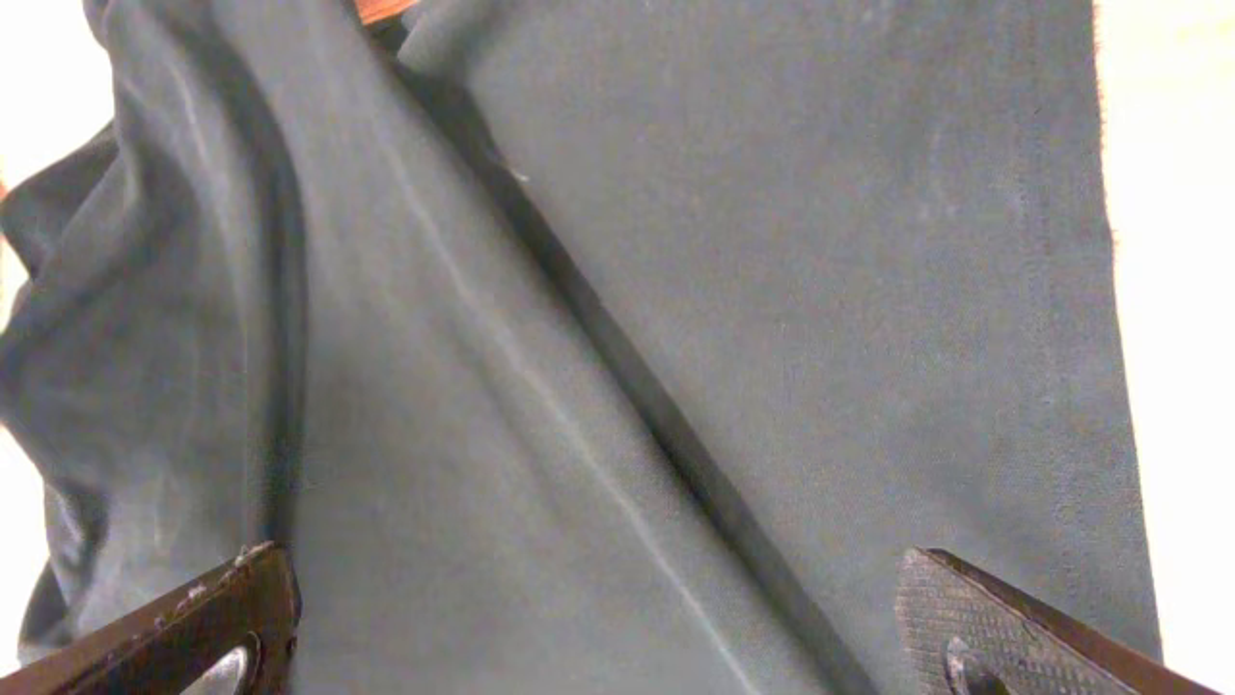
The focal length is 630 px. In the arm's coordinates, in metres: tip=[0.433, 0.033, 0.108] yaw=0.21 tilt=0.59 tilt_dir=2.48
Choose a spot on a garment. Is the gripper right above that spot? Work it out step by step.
Garment: pixel (576, 309)
Spot straight below the gripper: (754, 458)
Offset right in the image ≈ -0.065 m
Offset up in the image ≈ 0.049 m
Image right, in the arm's axes = (cos(yaw), sin(yaw)) = (cos(0.21), sin(0.21)) = (0.978, 0.208)
Image up, in the arm's axes = (-sin(yaw), cos(yaw)) = (-0.208, 0.978)
Move = offset right × image right + offset up × image up = -0.065 × (0.978, 0.208) + 0.049 × (-0.208, 0.978) = (-0.074, 0.034) m
Goal = tip + move = (0.433, 0.033) + (-0.074, 0.034) = (0.359, 0.067) m
Distance to move = √((-0.074)² + 0.034²) = 0.081 m
Lined up (within 0.02 m)? 0.081 ≥ 0.02, so no
